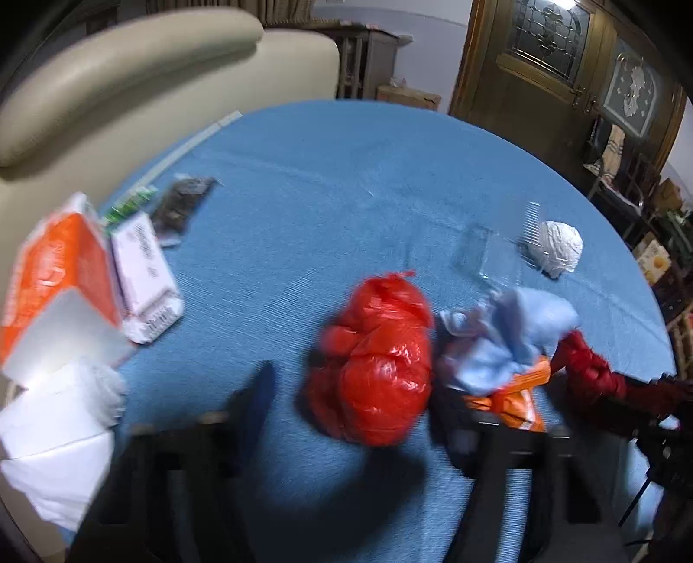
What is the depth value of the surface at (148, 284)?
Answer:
About 13.7 cm.
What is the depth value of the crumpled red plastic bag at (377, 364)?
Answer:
About 8.5 cm.
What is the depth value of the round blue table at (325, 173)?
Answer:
About 24.8 cm.
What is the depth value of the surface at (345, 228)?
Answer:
About 20.1 cm.
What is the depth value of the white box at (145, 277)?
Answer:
About 13.9 cm.
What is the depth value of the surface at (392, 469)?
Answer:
About 10.9 cm.
